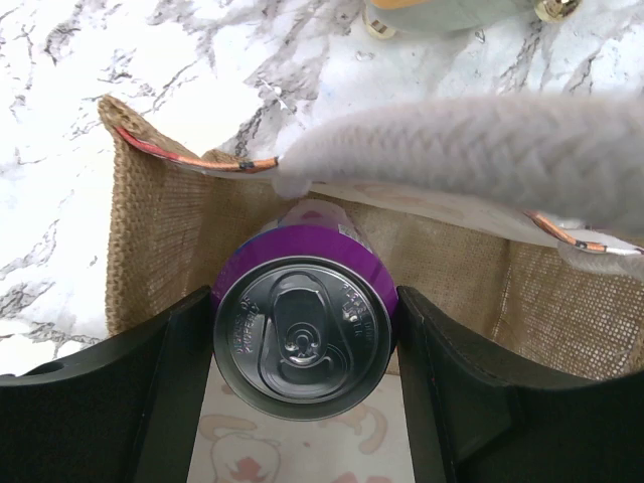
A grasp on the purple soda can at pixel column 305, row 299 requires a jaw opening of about 0.062 m.
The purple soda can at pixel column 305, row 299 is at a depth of 0.120 m.
